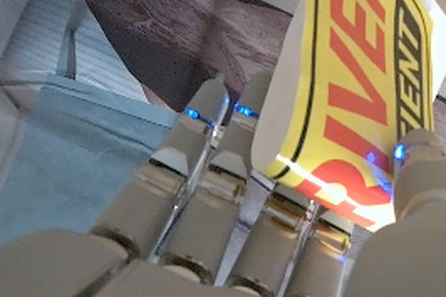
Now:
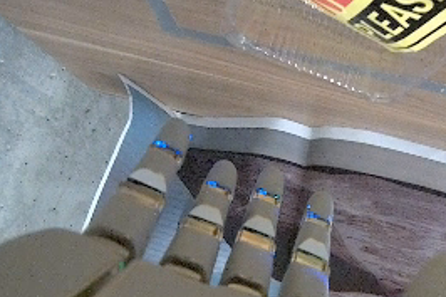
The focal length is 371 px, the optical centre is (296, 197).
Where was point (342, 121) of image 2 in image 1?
out of view
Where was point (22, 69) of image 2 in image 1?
out of view
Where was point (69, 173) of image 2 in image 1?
out of view
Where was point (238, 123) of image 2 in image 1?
out of view
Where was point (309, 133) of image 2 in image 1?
out of view
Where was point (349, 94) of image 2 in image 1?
out of view
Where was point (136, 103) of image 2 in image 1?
out of view
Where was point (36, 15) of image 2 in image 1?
out of view
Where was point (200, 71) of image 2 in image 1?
out of view
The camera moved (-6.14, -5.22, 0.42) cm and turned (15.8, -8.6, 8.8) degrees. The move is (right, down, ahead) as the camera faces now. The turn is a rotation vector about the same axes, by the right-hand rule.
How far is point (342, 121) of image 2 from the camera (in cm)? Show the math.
In image 1: out of view, so can't triangulate
Depth by eye ≈ 48.3 cm
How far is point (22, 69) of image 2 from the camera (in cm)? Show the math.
In image 1: out of view, so can't triangulate
Depth by eye ≈ 48.7 cm
